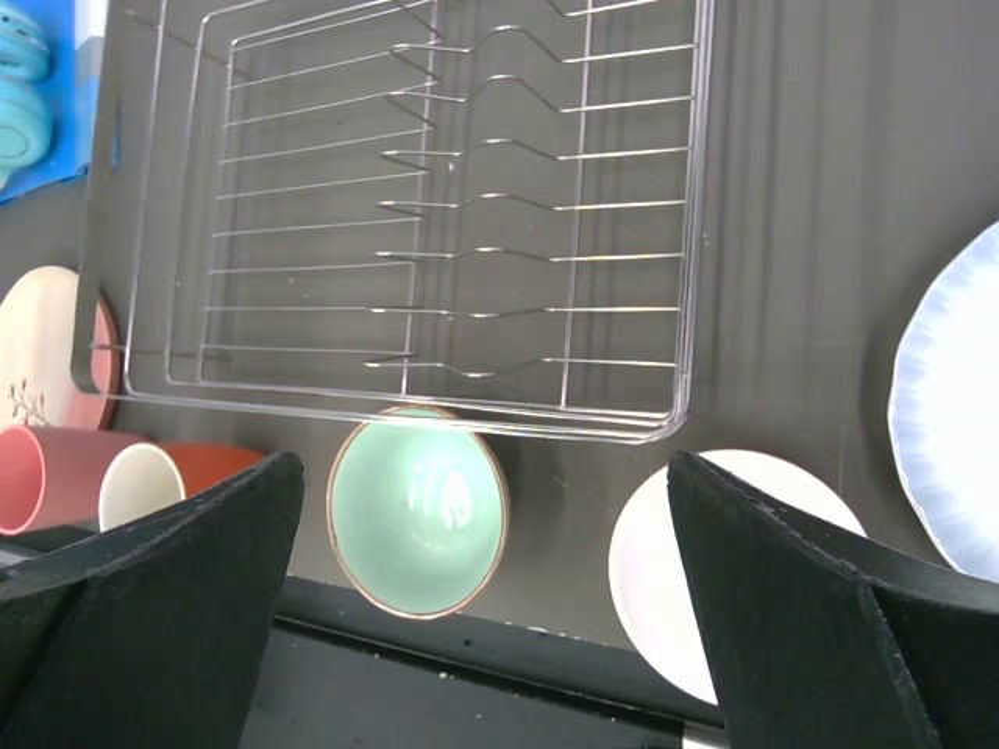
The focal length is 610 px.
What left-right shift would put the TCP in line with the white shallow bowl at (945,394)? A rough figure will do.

Roughly 20 cm right.

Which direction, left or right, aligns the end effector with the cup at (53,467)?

The answer is left.

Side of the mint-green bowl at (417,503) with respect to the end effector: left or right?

Left.

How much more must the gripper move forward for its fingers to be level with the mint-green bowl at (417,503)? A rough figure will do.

11 cm more.

